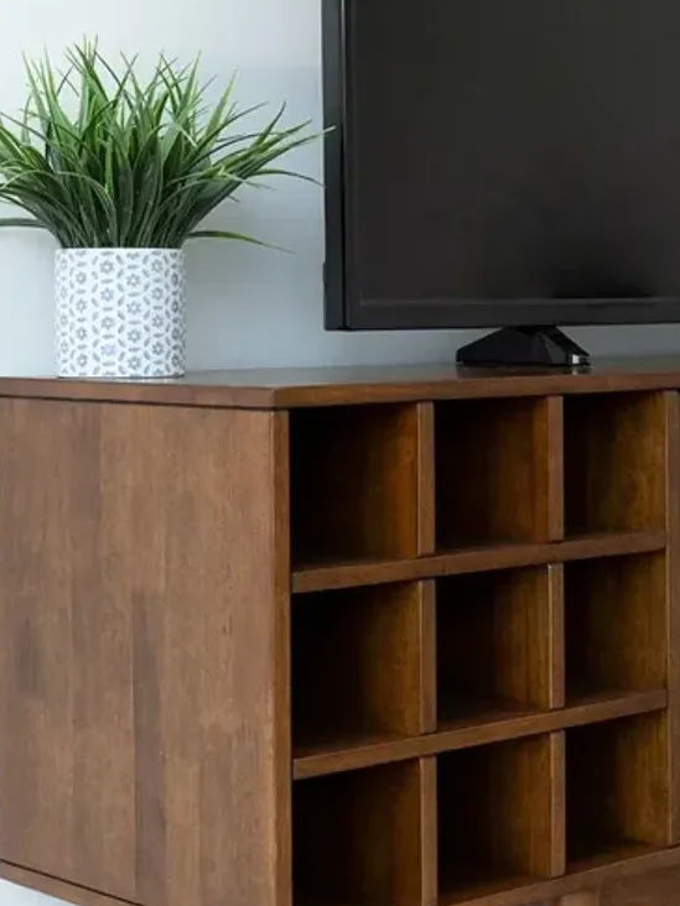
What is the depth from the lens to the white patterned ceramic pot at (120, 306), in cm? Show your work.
Edge pixels: (120, 248), (120, 380)
True size across the view ≈ 11.8 cm
Apparent size = 380 - 248 = 132 px
Focal length ≈ 2120 px
Depth = focal length * true size / apparent size = 2120 * 11.8 / 132 = 189.5 cm
